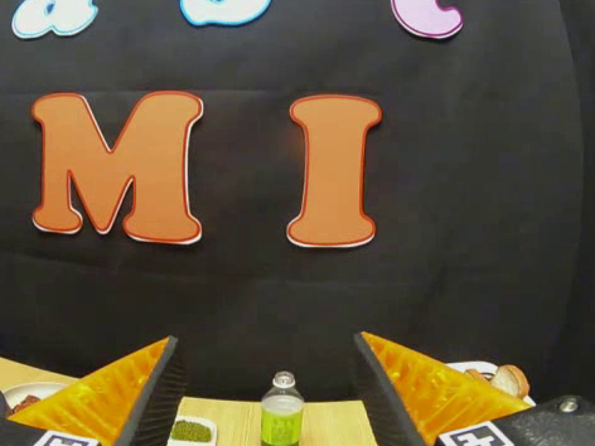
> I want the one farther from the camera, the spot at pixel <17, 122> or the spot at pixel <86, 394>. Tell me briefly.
The spot at pixel <17, 122> is farther.
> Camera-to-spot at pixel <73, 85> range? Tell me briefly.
Looks like 679 mm.
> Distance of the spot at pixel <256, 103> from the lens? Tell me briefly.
707 mm.
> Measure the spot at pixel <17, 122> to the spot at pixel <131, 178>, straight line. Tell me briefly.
They're about 323 mm apart.
